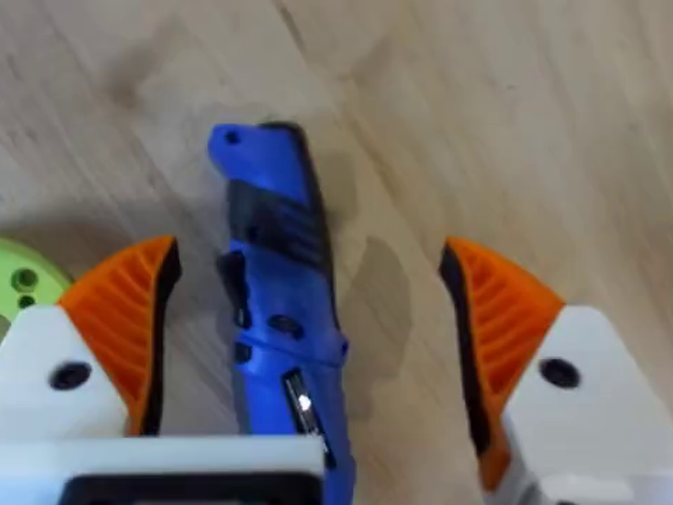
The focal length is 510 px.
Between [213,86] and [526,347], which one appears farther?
[213,86]

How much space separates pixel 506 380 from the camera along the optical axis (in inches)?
6.10

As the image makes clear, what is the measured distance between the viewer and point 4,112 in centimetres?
21.6

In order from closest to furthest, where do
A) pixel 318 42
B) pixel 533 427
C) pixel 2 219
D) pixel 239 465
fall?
pixel 239 465 → pixel 533 427 → pixel 2 219 → pixel 318 42

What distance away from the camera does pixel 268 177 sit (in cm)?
23.3

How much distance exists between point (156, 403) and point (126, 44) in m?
0.172

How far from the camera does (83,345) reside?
5.86 inches

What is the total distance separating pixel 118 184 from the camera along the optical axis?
23.9 centimetres

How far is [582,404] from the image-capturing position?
0.140 metres

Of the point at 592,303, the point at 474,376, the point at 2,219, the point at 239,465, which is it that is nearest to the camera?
the point at 239,465

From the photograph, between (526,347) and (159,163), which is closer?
(526,347)

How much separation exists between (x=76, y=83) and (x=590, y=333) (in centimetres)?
23.1

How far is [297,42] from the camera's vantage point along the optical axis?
27.5 centimetres

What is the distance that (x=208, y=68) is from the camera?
254mm

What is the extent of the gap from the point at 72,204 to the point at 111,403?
13.2cm

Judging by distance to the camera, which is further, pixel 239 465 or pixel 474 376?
pixel 474 376

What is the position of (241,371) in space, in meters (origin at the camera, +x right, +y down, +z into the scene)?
(-0.043, 0.053, 0.228)

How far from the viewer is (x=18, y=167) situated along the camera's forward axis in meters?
0.220

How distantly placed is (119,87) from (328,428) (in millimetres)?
185

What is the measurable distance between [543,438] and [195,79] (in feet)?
0.711

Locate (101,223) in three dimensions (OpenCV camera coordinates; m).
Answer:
(-0.112, -0.014, 0.237)

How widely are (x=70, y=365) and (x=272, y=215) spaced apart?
0.114 m

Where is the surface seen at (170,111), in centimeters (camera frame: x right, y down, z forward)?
(-8.2, -7.0, 24.8)
